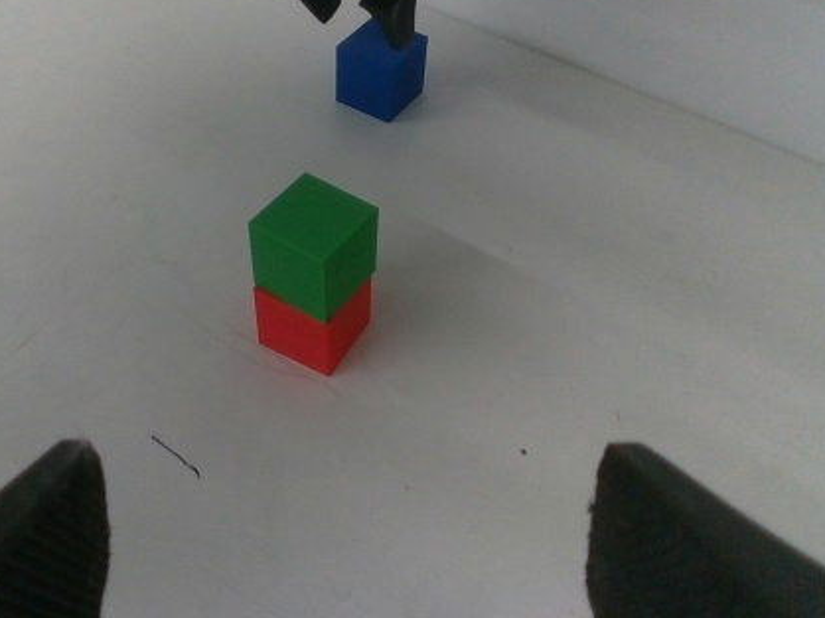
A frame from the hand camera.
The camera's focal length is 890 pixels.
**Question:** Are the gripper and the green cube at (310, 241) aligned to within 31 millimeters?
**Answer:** No.

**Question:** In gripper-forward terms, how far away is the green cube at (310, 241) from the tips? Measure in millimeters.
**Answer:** 332 millimeters.

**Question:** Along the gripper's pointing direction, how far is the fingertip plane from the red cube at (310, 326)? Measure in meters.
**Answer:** 0.351 meters.

